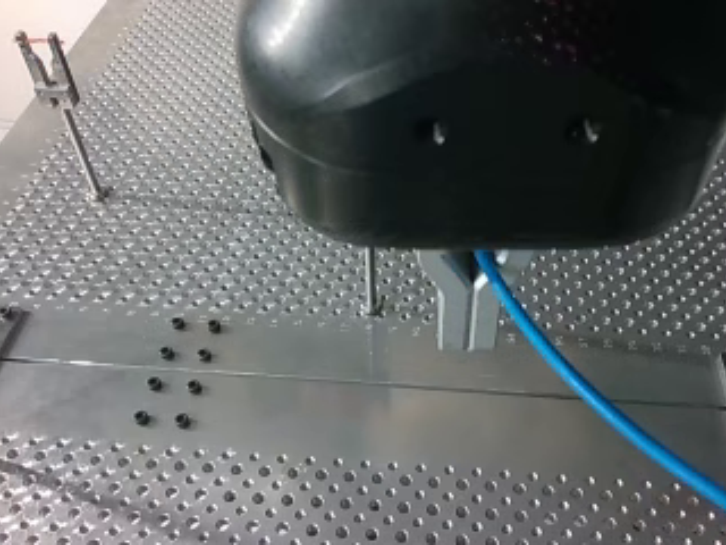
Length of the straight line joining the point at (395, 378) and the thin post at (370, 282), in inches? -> 3.5 inches or so.
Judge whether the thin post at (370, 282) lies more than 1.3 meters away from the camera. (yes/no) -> no
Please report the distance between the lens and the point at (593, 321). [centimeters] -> 56.6 centimeters or so.
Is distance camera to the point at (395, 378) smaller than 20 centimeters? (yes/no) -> no
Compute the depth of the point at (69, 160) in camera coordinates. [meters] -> It's about 0.741 meters away.
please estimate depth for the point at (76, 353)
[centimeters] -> It's about 56.9 centimeters away.
